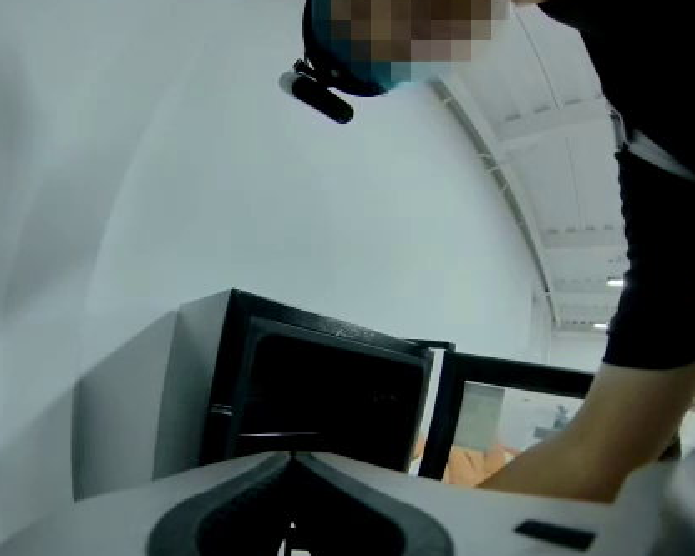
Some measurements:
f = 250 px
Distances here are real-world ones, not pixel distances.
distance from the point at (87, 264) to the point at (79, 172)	17.8 centimeters
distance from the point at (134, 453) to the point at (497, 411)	64.5 centimeters
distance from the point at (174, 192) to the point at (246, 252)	20.5 centimeters
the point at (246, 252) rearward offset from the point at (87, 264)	24.3 centimeters
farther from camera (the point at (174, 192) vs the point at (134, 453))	The point at (174, 192)
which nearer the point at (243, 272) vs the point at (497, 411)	The point at (497, 411)
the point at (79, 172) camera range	29.0 centimeters
